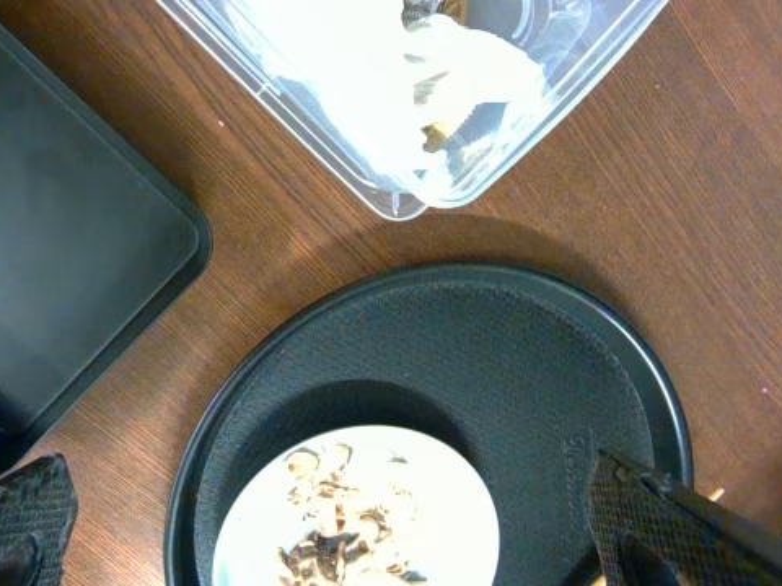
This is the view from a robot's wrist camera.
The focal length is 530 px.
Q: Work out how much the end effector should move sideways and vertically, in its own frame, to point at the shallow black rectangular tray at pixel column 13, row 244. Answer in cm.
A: left by 17.9cm and down by 3.1cm
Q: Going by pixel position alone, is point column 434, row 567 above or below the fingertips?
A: below
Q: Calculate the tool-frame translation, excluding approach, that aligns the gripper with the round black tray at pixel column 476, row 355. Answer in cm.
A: right by 9.2cm and down by 11.8cm
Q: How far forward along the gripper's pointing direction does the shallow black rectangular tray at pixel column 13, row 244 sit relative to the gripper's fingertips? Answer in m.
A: 0.202m
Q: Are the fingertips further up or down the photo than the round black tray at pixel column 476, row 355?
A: down
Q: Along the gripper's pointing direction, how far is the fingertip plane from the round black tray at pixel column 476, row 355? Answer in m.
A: 0.226m
